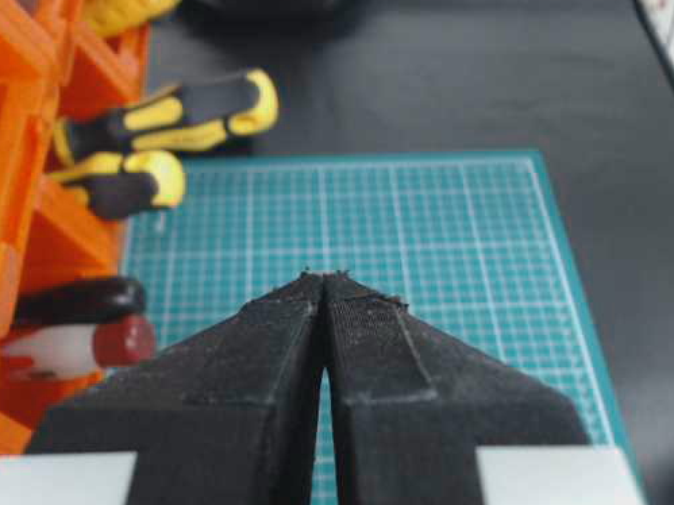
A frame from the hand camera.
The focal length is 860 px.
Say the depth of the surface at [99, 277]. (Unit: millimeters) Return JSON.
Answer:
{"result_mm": 311}
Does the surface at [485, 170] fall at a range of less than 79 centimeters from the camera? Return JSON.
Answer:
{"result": true}
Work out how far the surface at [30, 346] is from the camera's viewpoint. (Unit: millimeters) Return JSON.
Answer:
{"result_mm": 300}
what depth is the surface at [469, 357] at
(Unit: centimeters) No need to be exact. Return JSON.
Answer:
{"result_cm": 10}
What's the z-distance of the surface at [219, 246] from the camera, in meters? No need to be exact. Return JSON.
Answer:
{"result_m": 0.54}
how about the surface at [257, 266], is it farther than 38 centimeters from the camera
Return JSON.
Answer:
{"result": true}
